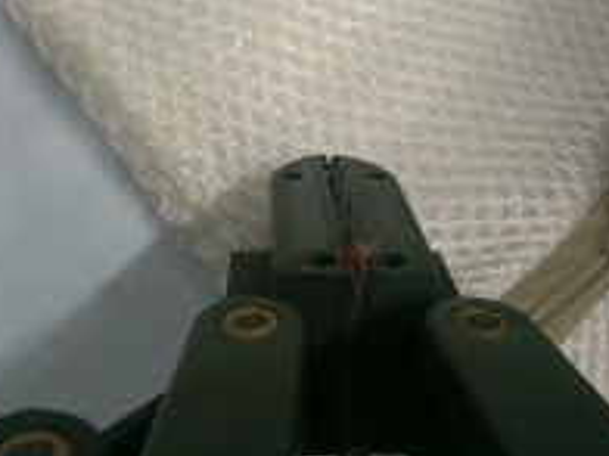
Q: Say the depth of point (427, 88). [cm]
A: Estimated at 12.5 centimeters.
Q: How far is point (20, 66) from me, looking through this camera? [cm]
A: Roughly 10.5 centimeters from the viewpoint.
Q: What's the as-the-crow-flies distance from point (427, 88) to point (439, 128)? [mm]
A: Approximately 8 millimeters.
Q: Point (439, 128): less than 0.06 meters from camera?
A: no
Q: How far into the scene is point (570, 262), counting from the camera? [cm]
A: Somewhere near 12.5 centimeters.
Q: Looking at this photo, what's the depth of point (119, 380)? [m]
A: Depth: 0.099 meters.
